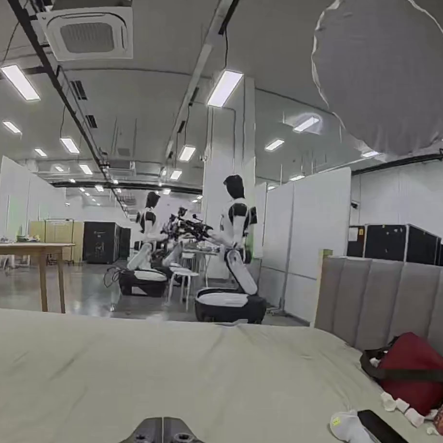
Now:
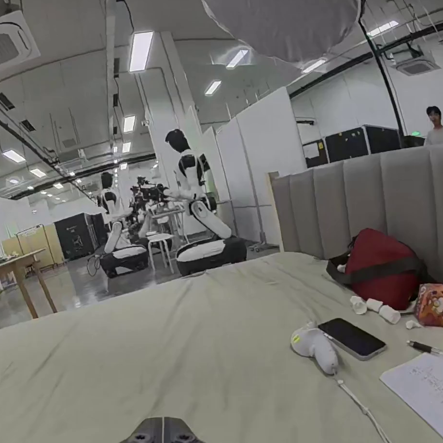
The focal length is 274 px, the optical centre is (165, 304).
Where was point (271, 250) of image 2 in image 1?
[291, 319]
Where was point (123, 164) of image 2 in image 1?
[166, 190]
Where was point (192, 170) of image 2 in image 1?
[241, 219]
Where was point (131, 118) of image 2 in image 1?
[191, 149]
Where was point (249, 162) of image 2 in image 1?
[292, 228]
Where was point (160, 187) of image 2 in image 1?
[205, 226]
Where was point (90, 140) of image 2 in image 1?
[145, 156]
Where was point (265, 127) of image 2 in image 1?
[318, 200]
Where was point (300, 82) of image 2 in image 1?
[357, 164]
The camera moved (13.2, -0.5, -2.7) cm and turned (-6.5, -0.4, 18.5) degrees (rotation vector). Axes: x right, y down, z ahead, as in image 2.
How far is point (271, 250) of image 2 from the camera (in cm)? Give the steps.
In image 1: (291, 319)
Lens distortion: too large to triangulate
Depth ≈ 312.7 cm
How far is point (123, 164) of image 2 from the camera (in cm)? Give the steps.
In image 1: (166, 190)
Lens distortion: too large to triangulate
Depth ≈ 730.5 cm
